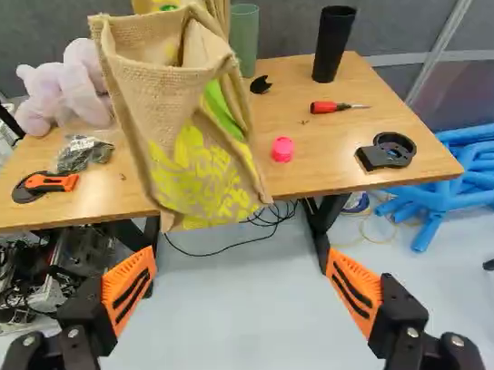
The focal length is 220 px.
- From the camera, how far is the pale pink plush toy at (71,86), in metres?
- I'd say 0.496 metres.
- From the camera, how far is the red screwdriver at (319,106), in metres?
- I'd say 0.568 metres.
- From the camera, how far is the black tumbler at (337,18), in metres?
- I'd say 0.536 metres.
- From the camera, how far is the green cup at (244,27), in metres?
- I'd say 0.586 metres.
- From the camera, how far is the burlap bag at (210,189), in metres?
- I'd say 0.313 metres.
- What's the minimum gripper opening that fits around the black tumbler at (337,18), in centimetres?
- Around 7.8 centimetres across.
